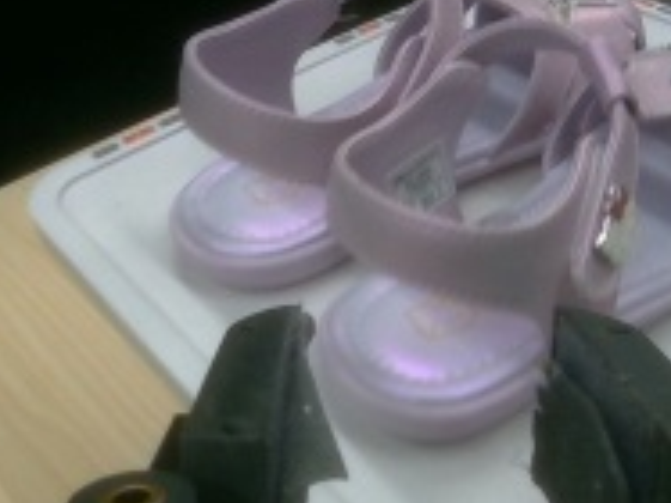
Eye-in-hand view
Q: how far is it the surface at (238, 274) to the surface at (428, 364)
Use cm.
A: 6.0 centimeters.
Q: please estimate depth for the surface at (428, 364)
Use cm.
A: 19.9 centimeters.
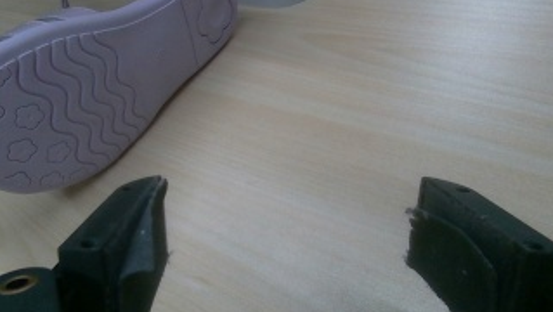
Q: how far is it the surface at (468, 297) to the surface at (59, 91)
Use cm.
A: 16.0 centimeters.
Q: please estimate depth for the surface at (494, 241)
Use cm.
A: 7.0 centimeters.
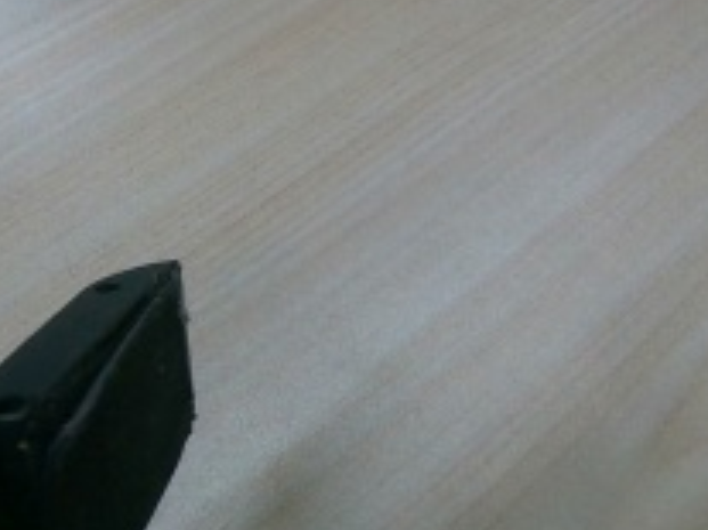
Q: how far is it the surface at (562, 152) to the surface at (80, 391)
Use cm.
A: 11.0 centimeters.
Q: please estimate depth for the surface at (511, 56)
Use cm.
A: 16.4 centimeters.
